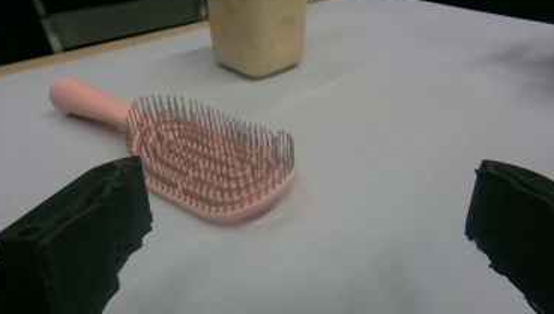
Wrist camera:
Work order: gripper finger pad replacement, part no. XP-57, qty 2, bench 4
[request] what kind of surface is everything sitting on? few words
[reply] a plain whitish tabletop
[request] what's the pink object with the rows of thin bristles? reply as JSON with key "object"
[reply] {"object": "hairbrush"}
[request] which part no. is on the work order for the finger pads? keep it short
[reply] part no. XP-57
[request] what depth is the hairbrush at pixel (206, 158) at
Give it in cm.
[reply] The hairbrush at pixel (206, 158) is at a depth of 22.0 centimetres.
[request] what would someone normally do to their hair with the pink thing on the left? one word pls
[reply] Brushing
